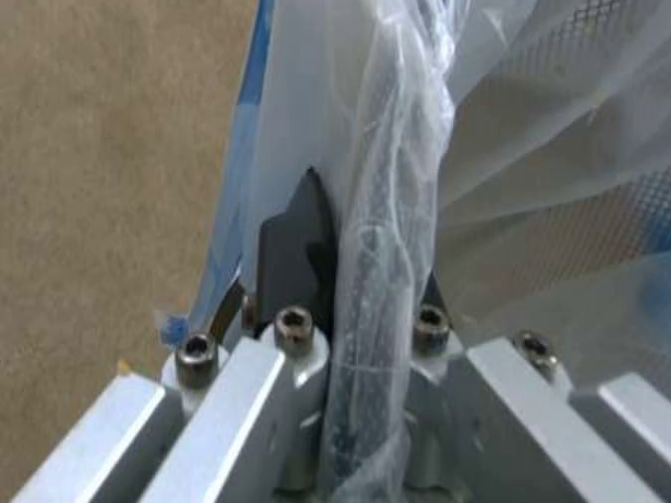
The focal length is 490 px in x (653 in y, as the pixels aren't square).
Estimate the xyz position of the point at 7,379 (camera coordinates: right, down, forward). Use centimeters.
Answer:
(-30.8, 9.1, 43.1)

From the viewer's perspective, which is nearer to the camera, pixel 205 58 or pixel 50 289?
pixel 50 289

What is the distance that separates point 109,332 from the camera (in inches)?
19.45

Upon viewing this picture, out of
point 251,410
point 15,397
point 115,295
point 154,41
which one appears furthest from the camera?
point 154,41

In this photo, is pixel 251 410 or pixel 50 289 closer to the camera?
pixel 251 410

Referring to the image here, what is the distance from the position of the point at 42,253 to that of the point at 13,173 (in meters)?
0.08

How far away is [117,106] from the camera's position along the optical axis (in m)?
0.59

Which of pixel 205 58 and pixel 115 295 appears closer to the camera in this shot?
pixel 115 295

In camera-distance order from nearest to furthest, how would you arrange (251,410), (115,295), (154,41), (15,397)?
(251,410) → (15,397) → (115,295) → (154,41)

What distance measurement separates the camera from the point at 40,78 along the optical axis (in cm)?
55.1

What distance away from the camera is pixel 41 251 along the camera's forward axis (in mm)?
485

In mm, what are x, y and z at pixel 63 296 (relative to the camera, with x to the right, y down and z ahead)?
(-283, 36, 481)

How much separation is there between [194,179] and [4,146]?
217 millimetres

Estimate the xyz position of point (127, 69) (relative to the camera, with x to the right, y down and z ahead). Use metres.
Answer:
(-0.279, -0.184, 0.620)

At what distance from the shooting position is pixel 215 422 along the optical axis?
74 mm

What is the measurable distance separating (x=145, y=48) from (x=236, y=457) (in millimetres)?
671

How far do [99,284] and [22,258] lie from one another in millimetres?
79

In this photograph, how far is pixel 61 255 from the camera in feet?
1.62

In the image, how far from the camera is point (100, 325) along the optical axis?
1.613ft

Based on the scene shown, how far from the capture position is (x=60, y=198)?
0.52 metres

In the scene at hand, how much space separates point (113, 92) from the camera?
0.59 m

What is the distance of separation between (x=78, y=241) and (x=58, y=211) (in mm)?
34
